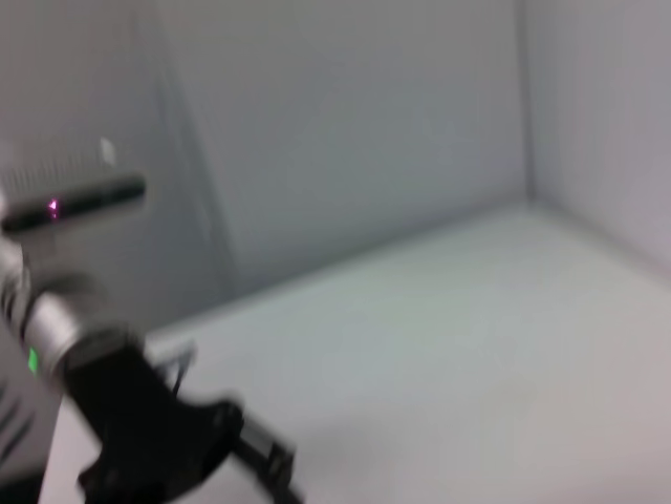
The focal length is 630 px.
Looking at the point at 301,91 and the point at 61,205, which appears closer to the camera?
the point at 61,205

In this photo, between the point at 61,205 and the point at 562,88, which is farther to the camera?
the point at 562,88

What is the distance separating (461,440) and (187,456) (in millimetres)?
228

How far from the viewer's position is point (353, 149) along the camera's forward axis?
2.507 feet

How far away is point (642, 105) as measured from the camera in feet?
1.941

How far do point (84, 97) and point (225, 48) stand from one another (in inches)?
7.49

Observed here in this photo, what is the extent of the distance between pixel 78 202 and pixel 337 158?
0.430 meters

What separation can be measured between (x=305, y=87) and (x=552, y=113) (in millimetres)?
292

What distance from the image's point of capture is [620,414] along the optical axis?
0.459 meters

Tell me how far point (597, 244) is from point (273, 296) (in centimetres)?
35.5

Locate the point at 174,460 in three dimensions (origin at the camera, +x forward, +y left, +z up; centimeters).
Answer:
(32.1, 8.4, -10.4)

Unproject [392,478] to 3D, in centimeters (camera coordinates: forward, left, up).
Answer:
(45.9, -3.6, -16.2)

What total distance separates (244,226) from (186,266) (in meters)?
0.137

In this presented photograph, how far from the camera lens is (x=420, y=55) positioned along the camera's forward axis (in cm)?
74.3

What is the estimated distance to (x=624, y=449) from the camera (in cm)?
43.2

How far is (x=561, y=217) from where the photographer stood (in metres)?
0.726

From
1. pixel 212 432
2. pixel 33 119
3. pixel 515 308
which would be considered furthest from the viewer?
pixel 33 119

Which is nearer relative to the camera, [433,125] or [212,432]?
[212,432]

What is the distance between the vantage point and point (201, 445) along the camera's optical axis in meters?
0.330

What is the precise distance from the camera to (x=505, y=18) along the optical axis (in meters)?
0.753

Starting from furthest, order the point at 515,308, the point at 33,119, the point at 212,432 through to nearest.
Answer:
the point at 33,119 → the point at 515,308 → the point at 212,432

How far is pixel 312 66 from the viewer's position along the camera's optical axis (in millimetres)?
712

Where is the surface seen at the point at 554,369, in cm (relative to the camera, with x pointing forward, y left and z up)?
(51.6, -17.1, -9.3)
